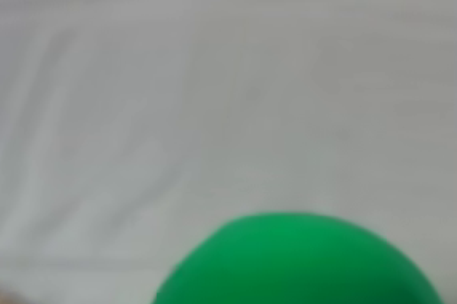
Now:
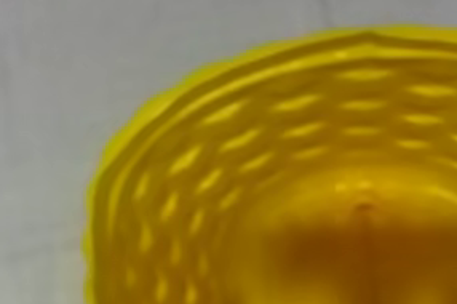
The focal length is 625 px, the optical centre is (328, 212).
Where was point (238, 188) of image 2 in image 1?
out of view
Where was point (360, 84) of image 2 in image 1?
out of view
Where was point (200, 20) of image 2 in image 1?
out of view
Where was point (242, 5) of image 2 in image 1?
out of view
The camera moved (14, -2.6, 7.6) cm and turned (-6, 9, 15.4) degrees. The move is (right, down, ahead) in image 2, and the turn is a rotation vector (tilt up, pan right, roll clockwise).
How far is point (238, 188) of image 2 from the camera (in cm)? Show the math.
Match in image 1: out of view, so can't triangulate
Depth by eye: about 25.8 cm
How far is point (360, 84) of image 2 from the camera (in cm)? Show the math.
Match in image 1: out of view, so can't triangulate
Depth by eye: about 21.9 cm
